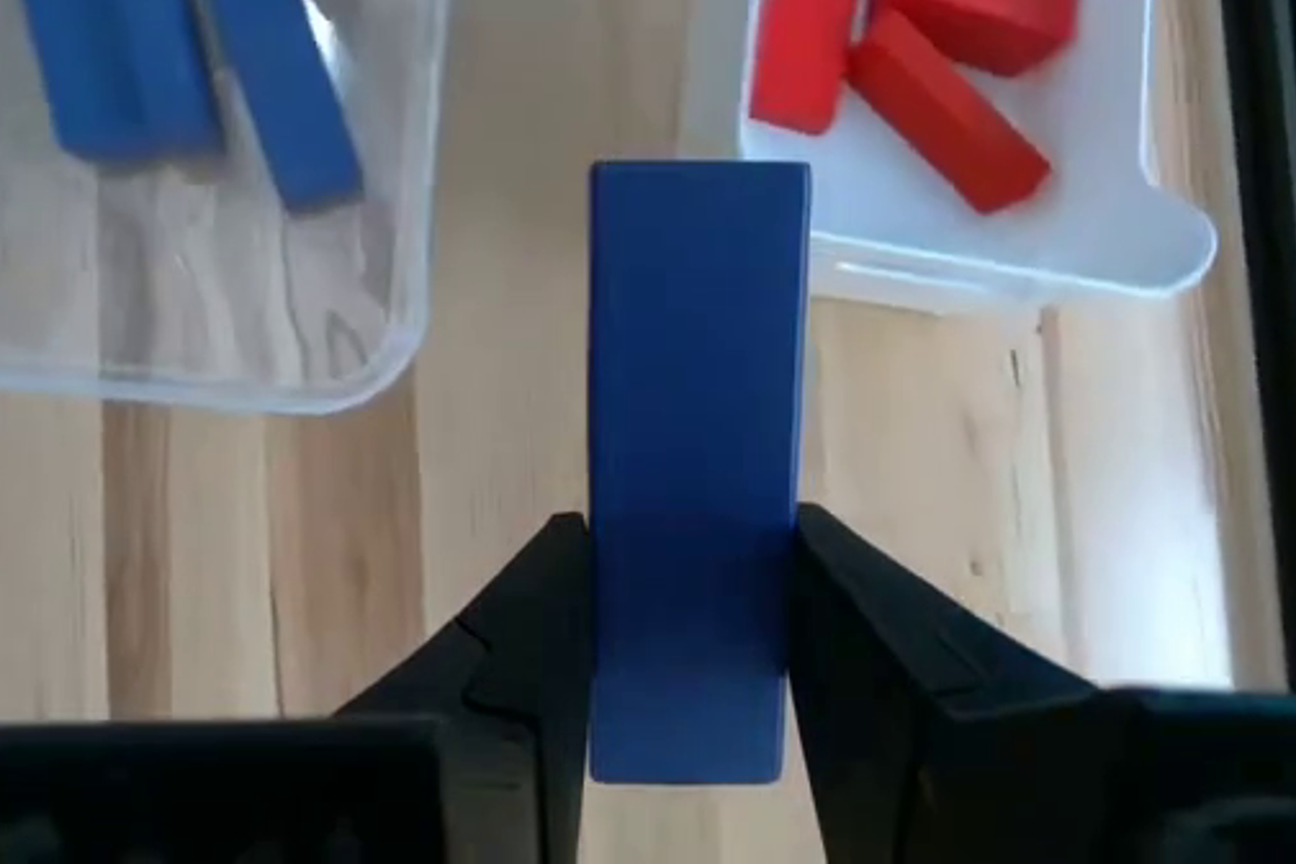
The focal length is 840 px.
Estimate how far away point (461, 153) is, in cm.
26.2
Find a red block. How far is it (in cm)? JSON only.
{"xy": [906, 78], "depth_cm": 27.0}
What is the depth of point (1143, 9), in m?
0.26
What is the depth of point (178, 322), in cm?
24.1
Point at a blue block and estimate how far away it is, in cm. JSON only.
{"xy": [695, 222], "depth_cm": 9.3}
